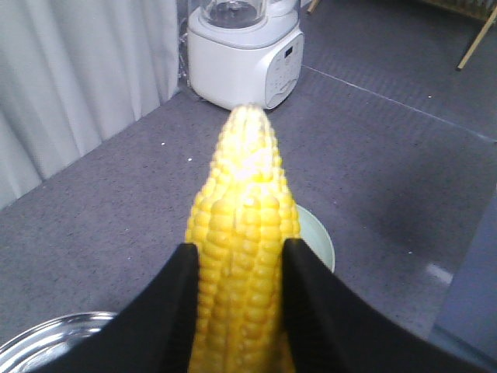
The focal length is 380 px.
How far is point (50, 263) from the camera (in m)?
0.57
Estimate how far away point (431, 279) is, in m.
0.56
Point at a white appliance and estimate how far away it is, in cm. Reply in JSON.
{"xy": [245, 43], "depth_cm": 68.4}
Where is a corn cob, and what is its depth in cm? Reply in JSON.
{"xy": [244, 215], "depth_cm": 11.2}
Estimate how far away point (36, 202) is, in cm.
64.8
